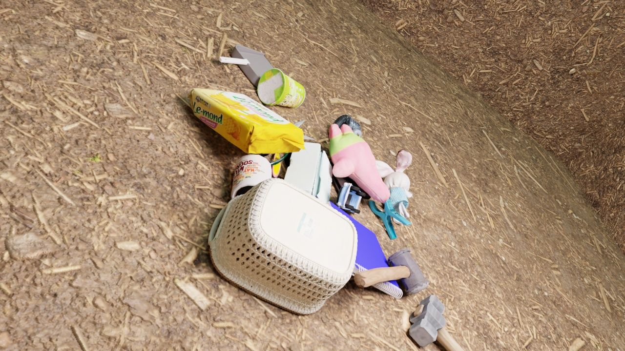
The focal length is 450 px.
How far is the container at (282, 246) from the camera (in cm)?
78.0
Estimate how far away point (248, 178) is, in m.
0.855
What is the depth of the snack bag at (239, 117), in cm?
96.6
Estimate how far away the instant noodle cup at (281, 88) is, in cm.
122.5
